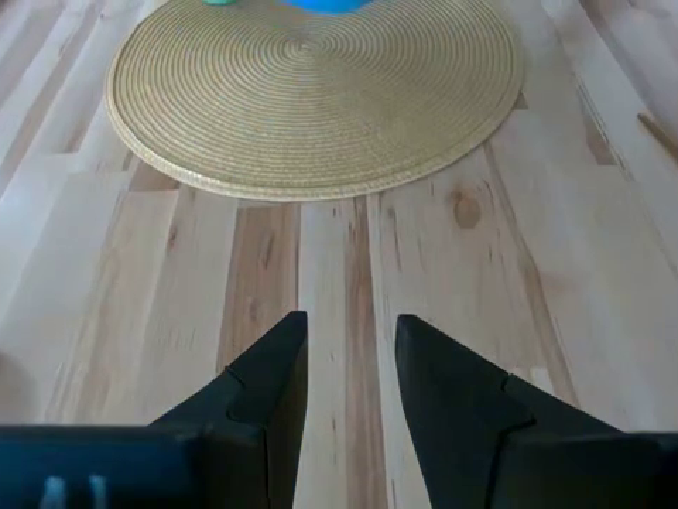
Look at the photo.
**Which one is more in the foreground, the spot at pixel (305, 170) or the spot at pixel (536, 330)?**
the spot at pixel (536, 330)

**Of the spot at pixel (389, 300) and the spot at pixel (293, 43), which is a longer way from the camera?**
the spot at pixel (293, 43)

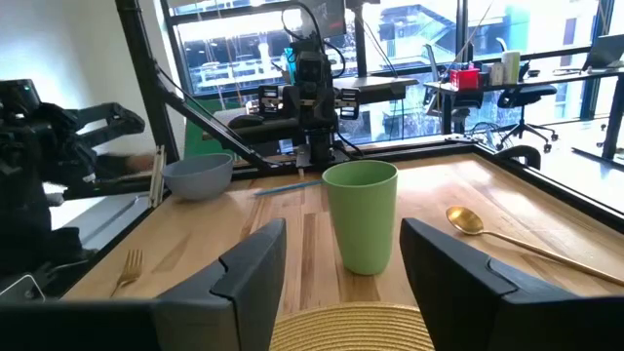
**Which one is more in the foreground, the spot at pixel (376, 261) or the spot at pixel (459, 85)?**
the spot at pixel (376, 261)

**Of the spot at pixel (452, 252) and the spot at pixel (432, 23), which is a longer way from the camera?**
the spot at pixel (432, 23)

